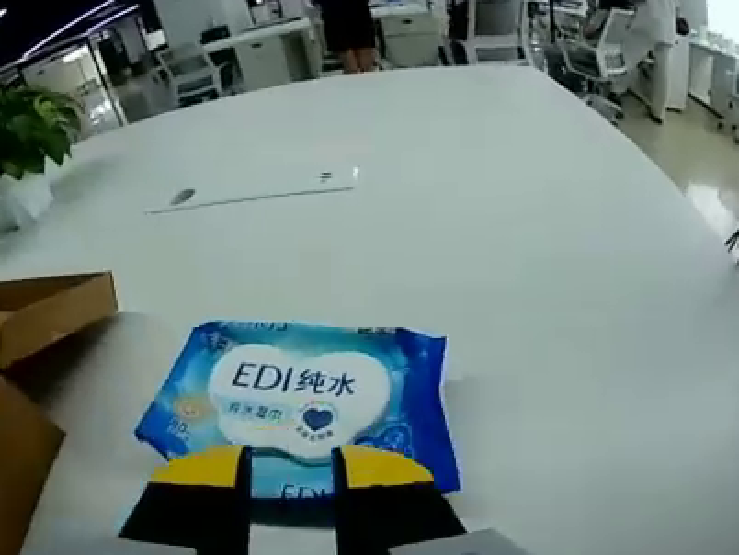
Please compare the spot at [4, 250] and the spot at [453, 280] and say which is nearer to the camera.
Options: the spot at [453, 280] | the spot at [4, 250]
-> the spot at [453, 280]
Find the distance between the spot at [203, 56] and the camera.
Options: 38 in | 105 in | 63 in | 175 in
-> 105 in
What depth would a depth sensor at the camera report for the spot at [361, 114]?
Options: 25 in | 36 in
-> 25 in
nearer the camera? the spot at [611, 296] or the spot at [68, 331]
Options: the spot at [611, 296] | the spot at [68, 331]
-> the spot at [68, 331]
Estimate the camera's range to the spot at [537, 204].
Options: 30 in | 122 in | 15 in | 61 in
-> 15 in
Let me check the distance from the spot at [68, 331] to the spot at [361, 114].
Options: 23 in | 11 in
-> 23 in
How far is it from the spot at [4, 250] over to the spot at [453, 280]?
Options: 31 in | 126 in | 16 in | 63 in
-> 31 in
